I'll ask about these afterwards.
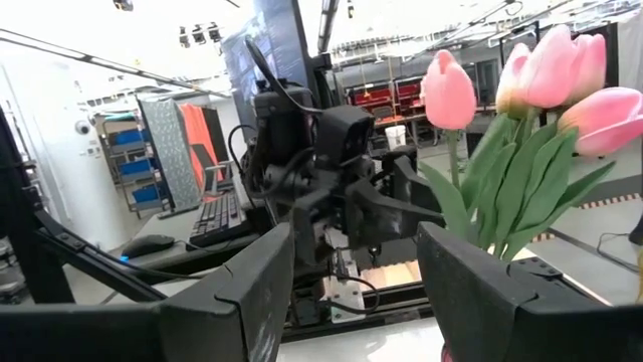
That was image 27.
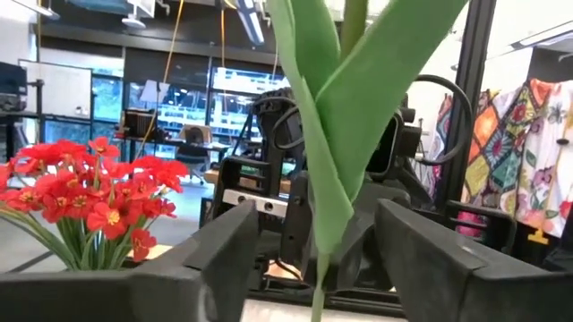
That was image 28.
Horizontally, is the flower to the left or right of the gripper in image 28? left
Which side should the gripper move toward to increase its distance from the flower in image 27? left
